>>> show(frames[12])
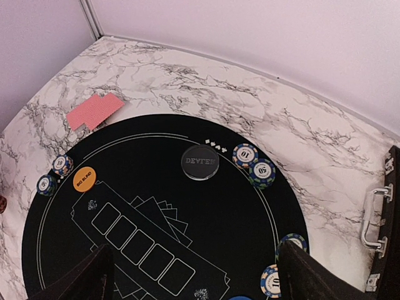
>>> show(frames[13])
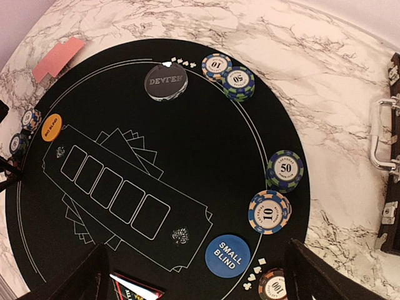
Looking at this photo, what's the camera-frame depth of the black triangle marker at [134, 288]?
Around 21.1 centimeters.
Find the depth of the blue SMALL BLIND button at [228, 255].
Somewhere near 20.8 centimeters.
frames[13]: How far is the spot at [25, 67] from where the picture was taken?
It's 39.2 centimeters away.
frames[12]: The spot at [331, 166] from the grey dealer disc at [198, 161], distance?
Estimated: 22.9 centimeters.
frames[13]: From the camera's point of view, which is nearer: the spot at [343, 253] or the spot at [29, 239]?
That's the spot at [343, 253].
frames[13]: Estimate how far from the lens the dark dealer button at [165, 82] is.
I'd say 28.0 centimeters.
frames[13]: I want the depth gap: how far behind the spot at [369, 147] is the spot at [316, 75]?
Estimated 4.1 centimeters.
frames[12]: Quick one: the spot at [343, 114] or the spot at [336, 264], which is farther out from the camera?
The more distant is the spot at [343, 114].
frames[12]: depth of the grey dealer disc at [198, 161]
I'd say 33.9 centimeters.
